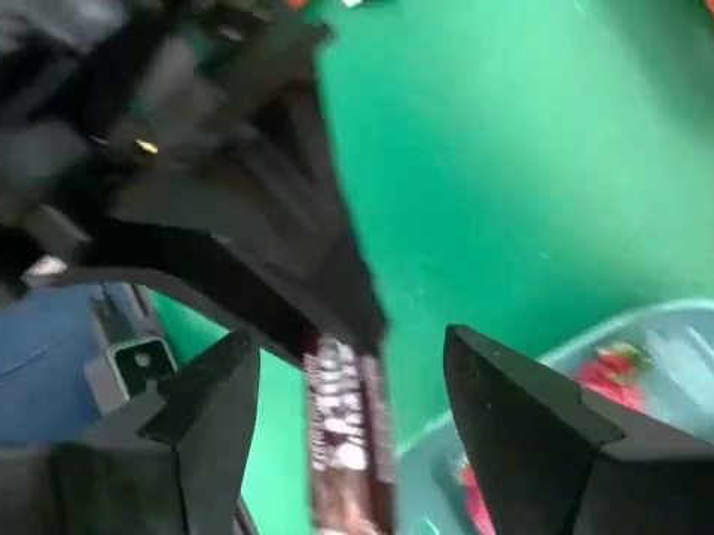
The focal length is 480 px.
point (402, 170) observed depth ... 25.6 cm
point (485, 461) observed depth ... 9.4 cm
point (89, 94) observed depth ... 9.1 cm
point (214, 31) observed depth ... 8.4 cm
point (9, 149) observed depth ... 8.9 cm
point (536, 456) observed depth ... 7.6 cm
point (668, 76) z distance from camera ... 21.5 cm
